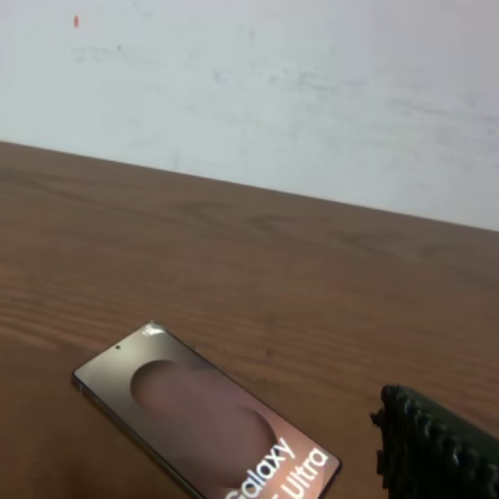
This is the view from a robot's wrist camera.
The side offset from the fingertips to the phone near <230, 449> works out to 2.4 centimetres to the right.
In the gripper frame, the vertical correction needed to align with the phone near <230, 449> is 15.8 centimetres down.
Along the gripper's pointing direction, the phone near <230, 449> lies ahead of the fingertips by 12.2 centimetres.
